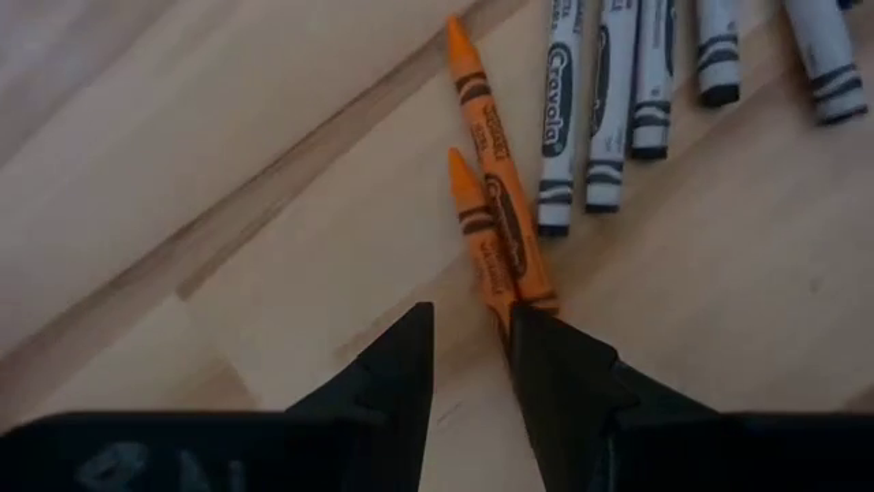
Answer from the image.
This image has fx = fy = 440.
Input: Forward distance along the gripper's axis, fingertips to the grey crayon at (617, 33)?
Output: About 0.032m.
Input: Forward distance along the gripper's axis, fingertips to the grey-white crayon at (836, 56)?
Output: About 0.024m.
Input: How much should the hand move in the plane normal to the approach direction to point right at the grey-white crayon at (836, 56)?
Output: 0.089m right, then 0.063m up.
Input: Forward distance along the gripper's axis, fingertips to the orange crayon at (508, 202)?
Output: About 0.021m.
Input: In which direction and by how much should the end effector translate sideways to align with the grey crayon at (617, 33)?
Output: 0.037m right.
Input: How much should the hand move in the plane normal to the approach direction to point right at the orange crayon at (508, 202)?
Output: 0.008m right, then 0.026m up.
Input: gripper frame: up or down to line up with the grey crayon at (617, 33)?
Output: Up.
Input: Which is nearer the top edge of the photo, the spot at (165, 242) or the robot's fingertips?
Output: The spot at (165, 242).
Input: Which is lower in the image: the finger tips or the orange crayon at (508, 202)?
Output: The finger tips.
